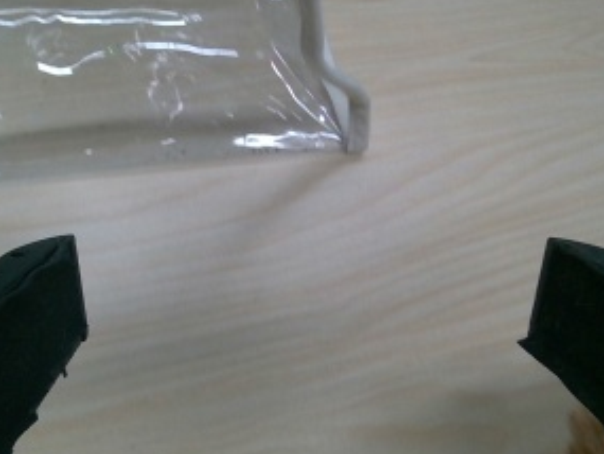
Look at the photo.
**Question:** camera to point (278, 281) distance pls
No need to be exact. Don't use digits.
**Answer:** twenty centimetres

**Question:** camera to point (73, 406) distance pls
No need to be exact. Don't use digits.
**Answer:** sixteen centimetres

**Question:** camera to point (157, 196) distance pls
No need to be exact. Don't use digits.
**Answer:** twenty centimetres

